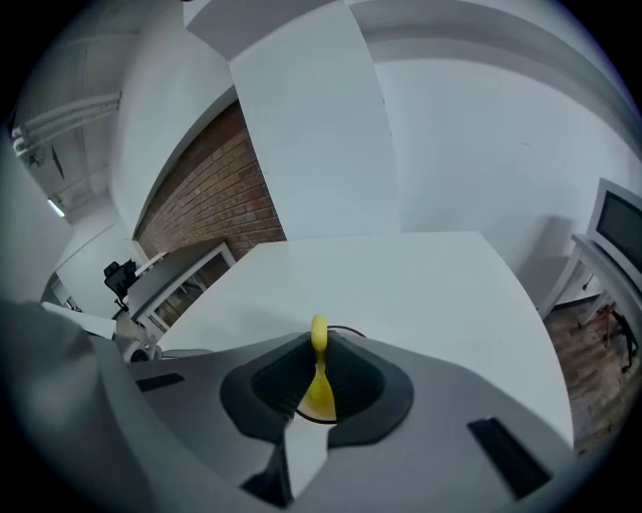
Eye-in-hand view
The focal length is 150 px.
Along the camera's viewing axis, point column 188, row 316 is thirty-two centimetres out.
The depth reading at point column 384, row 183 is thirty-four centimetres.
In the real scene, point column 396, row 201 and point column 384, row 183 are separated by six centimetres, point to point.
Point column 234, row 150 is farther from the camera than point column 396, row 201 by twenty-four centimetres.
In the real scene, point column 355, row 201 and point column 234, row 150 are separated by sixty-seven centimetres, point to point.
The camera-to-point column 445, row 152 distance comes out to thirty-four centimetres.
